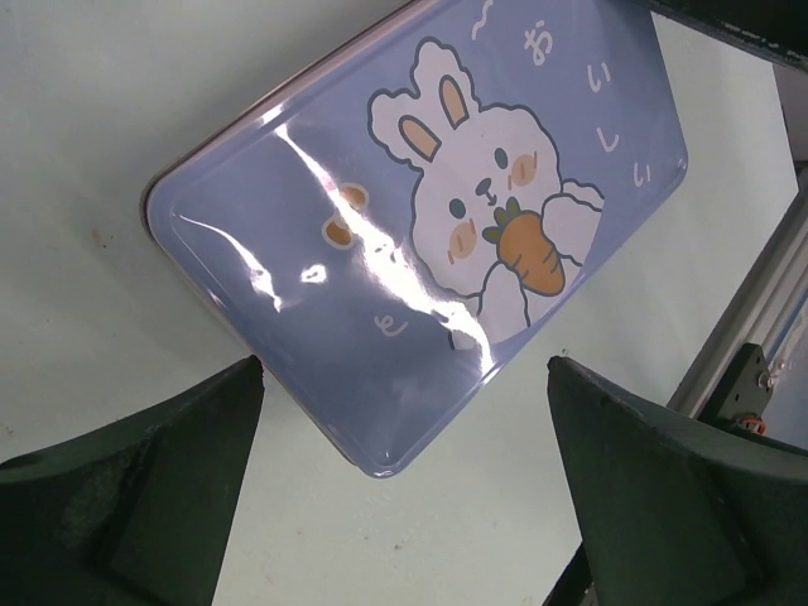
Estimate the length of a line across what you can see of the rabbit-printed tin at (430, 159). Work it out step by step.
Actual size ~ 11.3 cm
Edges: (335, 53), (560, 304)
Apparent size = sqrt((560 - 335)**2 + (304 - 53)**2) = 337 px
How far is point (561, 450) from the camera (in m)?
0.13
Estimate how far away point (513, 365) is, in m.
0.26
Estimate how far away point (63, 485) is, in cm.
6.4
